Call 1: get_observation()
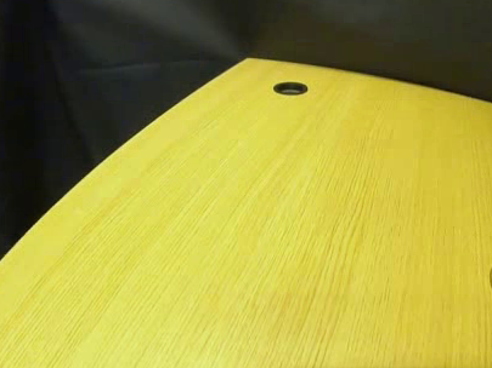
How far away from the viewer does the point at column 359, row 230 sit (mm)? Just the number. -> 333
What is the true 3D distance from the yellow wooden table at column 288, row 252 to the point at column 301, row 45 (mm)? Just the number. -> 498
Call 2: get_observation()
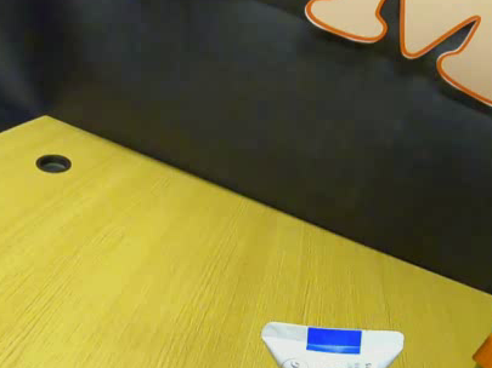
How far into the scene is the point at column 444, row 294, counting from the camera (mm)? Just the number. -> 556
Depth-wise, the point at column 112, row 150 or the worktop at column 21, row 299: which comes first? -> worktop at column 21, row 299
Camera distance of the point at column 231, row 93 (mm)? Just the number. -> 566
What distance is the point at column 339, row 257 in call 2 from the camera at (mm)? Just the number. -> 568
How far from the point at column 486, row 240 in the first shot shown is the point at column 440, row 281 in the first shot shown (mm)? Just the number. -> 85
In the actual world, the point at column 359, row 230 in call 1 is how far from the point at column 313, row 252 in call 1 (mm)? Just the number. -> 51
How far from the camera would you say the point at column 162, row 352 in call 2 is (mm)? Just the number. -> 316
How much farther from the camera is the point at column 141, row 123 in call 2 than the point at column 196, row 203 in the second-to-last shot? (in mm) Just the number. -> 239
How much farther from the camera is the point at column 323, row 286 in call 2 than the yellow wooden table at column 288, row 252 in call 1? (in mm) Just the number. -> 169
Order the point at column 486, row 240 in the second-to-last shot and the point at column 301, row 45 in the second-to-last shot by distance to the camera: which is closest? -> point at column 486, row 240 in the second-to-last shot
